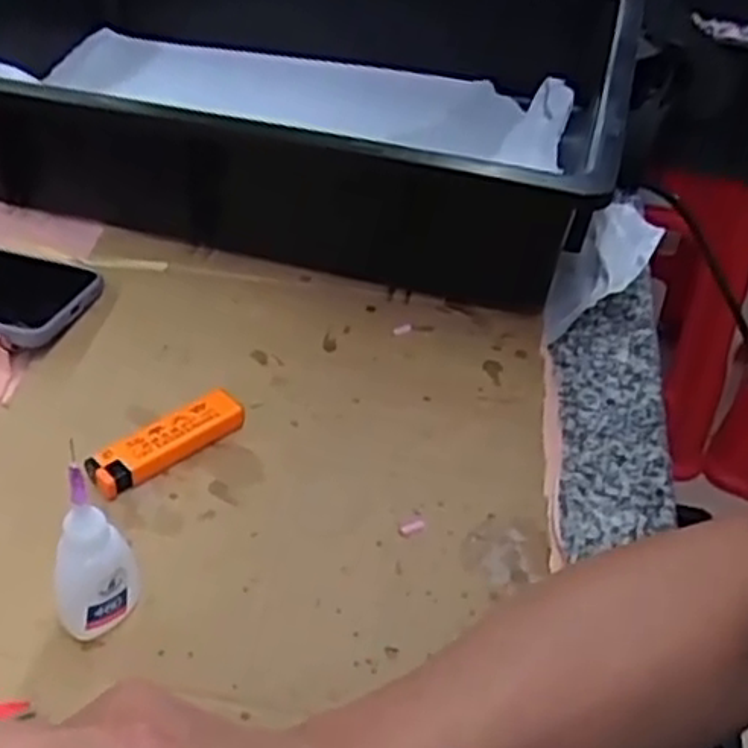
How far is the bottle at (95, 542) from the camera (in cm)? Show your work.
Edges: (71, 440), (70, 635)
Physical size: about 7.6 cm
Apparent size = sqrt((71 - 70)^2 + (635 - 440)^2) = 195 px
Focal length: about 930 px
Depth = focal length * physical size / apparent size = 930 * 7.6 / 195 = 36.2 cm
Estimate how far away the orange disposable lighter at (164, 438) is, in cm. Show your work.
Edges: (93, 481), (240, 402)
Physical size: about 8.1 cm
Apparent size = sqrt((240 - 93)^2 + (481 - 402)^2) = 167 px
Depth = focal length * physical size / apparent size = 930 * 8.1 / 167 = 45.1 cm
